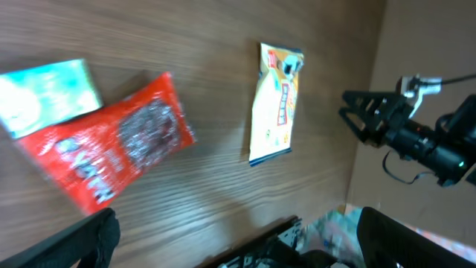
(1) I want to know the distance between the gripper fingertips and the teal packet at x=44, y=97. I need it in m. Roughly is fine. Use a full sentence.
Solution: The gap from the gripper tips to the teal packet at x=44, y=97 is around 0.22 meters.
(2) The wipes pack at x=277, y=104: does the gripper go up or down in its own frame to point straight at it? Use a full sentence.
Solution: For pointing at the wipes pack at x=277, y=104, the required vertical shift in gripper coordinates is down.
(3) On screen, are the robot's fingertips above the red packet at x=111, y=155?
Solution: No.
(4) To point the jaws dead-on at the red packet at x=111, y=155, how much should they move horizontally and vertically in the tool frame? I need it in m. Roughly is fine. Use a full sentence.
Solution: To line the gripper up with the red packet at x=111, y=155 in its own frame, it should move 0.14 meters to the left and 0.06 meters down.
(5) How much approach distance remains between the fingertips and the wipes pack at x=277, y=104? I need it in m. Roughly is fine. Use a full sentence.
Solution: The remaining forward travel before the fingers are even with the wipes pack at x=277, y=104 is 0.37 meters.
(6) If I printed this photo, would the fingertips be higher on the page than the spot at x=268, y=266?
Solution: Yes.
